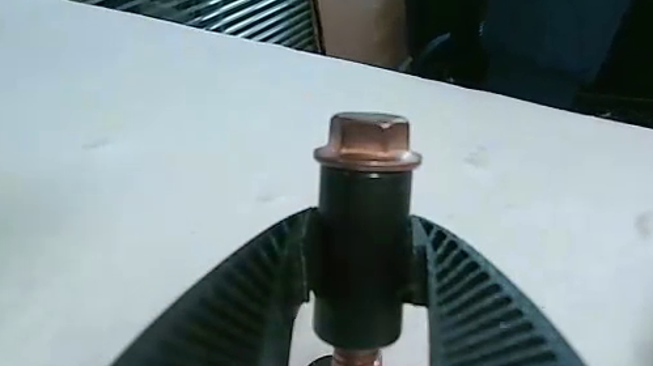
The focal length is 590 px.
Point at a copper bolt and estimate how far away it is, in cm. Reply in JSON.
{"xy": [367, 143], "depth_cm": 11.8}
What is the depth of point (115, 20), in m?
0.578
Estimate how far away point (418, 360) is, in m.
0.257
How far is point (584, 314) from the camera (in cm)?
28.2
